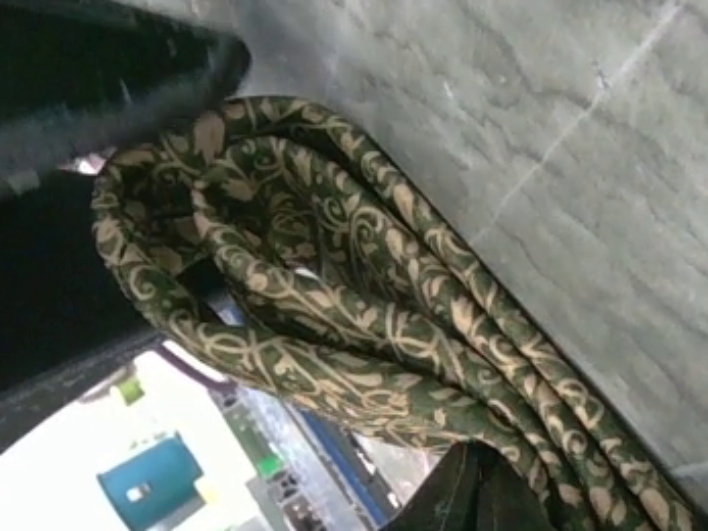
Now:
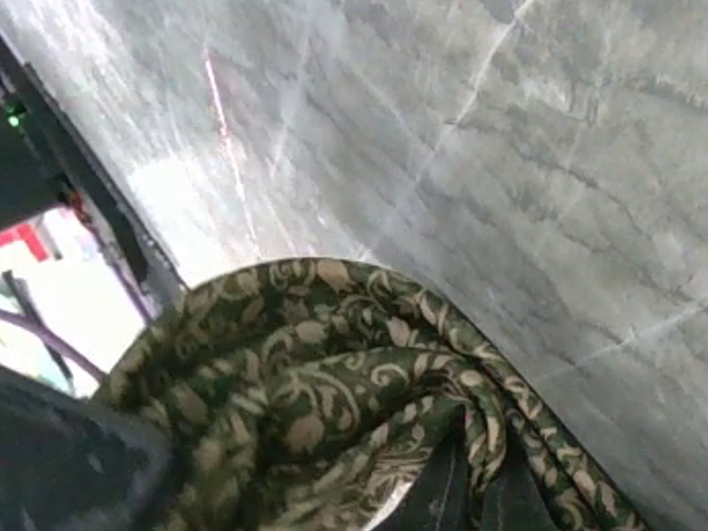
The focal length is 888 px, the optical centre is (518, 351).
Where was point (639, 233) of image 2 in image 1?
out of view
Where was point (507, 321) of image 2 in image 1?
[467, 125]
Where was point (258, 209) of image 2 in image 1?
hidden
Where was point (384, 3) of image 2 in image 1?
out of view
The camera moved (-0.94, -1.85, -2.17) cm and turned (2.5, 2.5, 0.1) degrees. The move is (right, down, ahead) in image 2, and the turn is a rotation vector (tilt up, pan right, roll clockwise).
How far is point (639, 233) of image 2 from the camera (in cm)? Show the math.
Same point in image 1: out of view, so can't triangulate
Depth ≈ 9.1 cm
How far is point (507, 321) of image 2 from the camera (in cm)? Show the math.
Same point in image 1: (467, 125)
Lens distortion: small
With the camera's turn undone = (467, 125) rotated by (-2.5, -2.5, -0.1) degrees = (428, 165)
Parallax in y = 165 − 321 = -156 px
Pixels from centre = 165 − 351 = -186 px
Depth = (focal length × move down − pixels from centre × move ahead) / parallax = (888 × (-1.85) − (-186) × (-2.17)) / (-156) = (-1642.8 − 403.62) / (-156) = -2046.42 / (-156) = 13.1 cm
